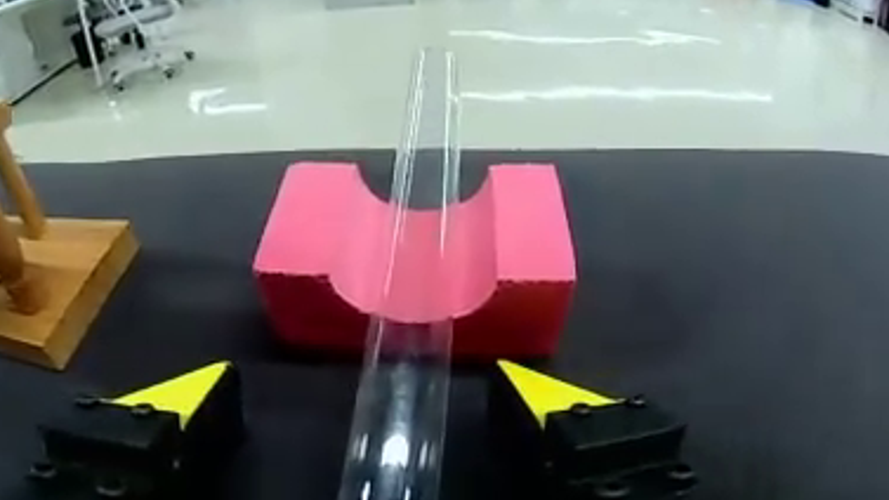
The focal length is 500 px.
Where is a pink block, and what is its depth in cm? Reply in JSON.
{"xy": [505, 284], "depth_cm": 11.3}
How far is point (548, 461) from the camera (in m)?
0.069
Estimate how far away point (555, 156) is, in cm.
21.9
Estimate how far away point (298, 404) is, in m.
0.126
